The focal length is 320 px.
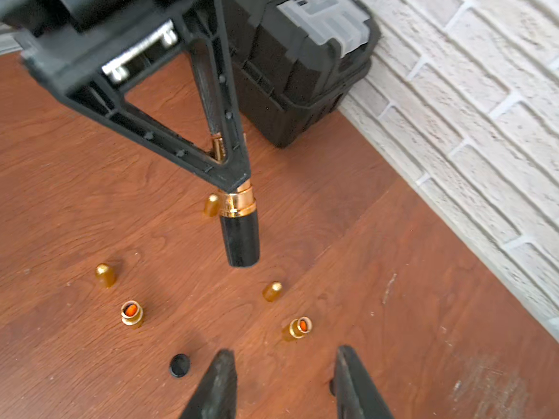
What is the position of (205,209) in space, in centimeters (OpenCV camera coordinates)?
(-10.1, -0.3, 45.4)

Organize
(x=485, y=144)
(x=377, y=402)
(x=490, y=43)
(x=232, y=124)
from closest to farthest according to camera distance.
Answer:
1. (x=377, y=402)
2. (x=232, y=124)
3. (x=490, y=43)
4. (x=485, y=144)

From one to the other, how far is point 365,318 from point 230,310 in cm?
18.6

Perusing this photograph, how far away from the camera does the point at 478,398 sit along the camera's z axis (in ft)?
1.494

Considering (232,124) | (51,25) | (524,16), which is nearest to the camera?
(51,25)

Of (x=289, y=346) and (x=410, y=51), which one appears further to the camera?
(x=410, y=51)

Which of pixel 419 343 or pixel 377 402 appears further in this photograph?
pixel 419 343

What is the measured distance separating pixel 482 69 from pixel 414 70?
103mm

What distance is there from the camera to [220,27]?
12.4 centimetres

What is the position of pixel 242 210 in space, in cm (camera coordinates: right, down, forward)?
(-2.0, -0.1, 17.5)

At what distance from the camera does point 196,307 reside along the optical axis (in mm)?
406

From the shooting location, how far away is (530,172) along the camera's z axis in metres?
0.467

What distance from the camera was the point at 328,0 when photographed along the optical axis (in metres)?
0.453

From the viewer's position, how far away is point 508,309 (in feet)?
1.742

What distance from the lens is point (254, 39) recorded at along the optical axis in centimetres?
42.5

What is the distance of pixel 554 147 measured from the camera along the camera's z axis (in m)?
0.430

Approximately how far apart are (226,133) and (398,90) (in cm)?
49.2

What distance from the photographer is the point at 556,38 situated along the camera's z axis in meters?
0.371

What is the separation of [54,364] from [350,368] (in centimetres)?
37.6

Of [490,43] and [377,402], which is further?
[490,43]

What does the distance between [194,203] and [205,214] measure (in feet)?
0.072

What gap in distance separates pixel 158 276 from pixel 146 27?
0.344 m

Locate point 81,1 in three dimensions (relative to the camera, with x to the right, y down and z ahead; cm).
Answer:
(-5.8, -5.7, 9.3)
